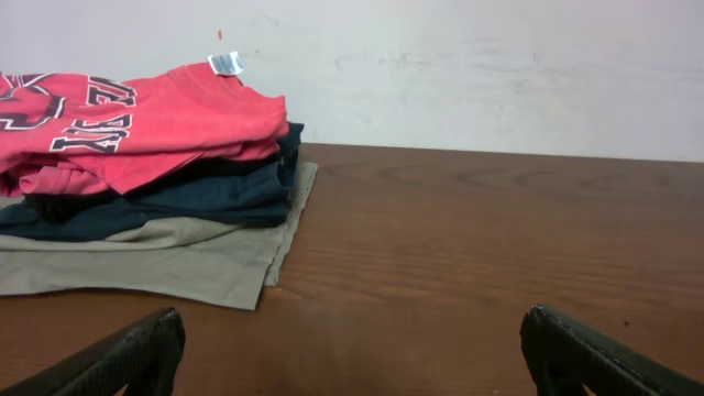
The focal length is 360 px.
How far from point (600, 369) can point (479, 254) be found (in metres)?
0.329

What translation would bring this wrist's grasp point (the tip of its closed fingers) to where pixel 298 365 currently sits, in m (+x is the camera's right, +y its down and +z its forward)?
(-0.041, 0.088, 0.165)

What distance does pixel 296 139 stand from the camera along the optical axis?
0.447 m

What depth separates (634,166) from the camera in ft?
2.013

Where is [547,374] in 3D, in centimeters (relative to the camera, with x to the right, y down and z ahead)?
(4.6, 4.2, 8.5)

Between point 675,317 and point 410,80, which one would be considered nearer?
point 675,317

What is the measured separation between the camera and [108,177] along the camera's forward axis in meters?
0.297

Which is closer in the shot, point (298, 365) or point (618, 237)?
point (298, 365)

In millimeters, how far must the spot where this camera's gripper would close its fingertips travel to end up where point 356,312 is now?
220

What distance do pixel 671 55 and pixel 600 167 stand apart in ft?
0.619

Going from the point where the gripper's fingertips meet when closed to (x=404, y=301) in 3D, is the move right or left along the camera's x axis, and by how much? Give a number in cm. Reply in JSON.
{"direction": "right", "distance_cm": 4.5}

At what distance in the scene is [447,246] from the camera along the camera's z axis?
39.1 centimetres

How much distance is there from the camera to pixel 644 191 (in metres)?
0.534

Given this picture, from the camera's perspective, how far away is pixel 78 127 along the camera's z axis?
0.302 metres

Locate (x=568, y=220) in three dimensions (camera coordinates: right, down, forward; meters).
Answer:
(0.272, 0.027, 0.454)

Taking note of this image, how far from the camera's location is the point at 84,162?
29.1 cm

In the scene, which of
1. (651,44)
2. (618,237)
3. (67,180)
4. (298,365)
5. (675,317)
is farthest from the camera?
(651,44)

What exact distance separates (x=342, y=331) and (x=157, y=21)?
20.62 inches

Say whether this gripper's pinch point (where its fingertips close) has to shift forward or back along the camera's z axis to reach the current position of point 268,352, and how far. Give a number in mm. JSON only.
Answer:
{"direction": "forward", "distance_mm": 173}

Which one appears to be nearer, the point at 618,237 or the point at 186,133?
the point at 186,133

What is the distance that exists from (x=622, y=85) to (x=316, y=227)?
0.536 meters

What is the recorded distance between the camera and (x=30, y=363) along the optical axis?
9.77 inches

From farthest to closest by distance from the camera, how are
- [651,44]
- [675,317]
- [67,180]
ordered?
[651,44], [675,317], [67,180]

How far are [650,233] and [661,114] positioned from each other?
10.87 inches

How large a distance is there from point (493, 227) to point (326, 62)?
34.1cm

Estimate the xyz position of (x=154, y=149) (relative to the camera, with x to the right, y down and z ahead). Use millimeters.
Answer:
(-175, -44, 309)

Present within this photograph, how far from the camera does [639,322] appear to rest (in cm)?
31.5
